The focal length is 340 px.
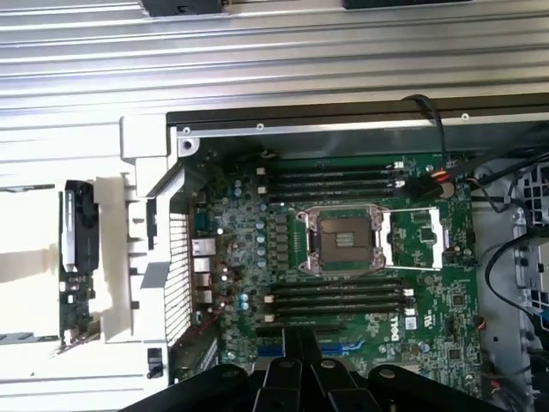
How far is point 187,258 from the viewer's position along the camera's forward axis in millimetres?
336

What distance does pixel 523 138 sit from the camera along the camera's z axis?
27.4 centimetres

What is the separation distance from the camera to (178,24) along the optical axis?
409 millimetres

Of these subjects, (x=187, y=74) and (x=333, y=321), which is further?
(x=187, y=74)

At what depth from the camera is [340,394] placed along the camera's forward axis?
3.40 inches

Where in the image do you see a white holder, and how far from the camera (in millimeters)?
(117,257), 392 millimeters

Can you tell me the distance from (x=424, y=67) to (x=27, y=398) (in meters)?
0.611

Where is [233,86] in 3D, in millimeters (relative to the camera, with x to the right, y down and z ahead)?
(-48, -148, 404)

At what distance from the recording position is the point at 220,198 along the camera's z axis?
37.9 cm

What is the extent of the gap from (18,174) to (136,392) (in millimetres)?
298

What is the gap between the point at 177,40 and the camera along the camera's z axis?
409 millimetres

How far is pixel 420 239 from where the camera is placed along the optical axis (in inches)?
14.66

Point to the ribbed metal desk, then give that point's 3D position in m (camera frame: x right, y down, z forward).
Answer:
(257, 60), at (-0.019, -0.180, 0.405)

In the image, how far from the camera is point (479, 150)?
1.180 ft

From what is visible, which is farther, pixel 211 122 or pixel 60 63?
pixel 60 63

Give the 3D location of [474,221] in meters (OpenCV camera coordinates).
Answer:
(0.232, 0.013, 0.387)

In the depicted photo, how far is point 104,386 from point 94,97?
34.6 centimetres

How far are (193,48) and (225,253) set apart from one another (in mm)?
251

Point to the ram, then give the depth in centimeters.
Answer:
[334, 289], 37.0 centimeters

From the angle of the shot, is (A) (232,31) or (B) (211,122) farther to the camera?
(A) (232,31)
